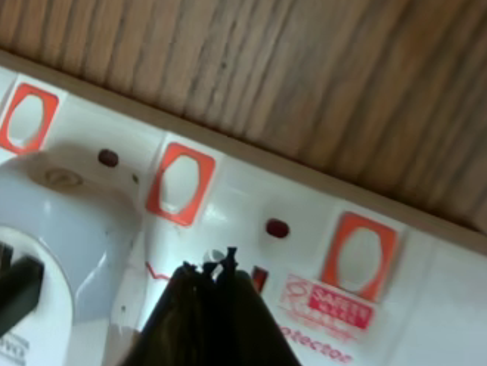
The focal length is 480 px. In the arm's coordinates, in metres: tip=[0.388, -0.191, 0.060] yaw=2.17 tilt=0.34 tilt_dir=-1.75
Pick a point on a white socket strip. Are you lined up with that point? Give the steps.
White socket strip: at (390, 295)
Where the gripper would land: (260, 212)
Gap right in the image: about 0.036 m
Gap up in the image: about -0.018 m
Image right, in the arm's axes = (cos(yaw), sin(yaw)) = (cos(2.17), sin(2.17)) = (-0.564, 0.826)
Image up, in the arm's axes = (-sin(yaw), cos(yaw)) = (-0.826, -0.564)
Move = gap right * image right + gap up * image up = 0.036 * (-0.564, 0.826) + (-0.018) * (-0.826, -0.564) = (-0.005, 0.040) m
New position = tip + move = (0.388, -0.191) + (-0.005, 0.040) = (0.383, -0.151) m
Length of the move = sqrt((-0.005)^2 + 0.040^2) = 0.040 m
Lined up (within 0.02 m)? 0.040 >= 0.02, so no
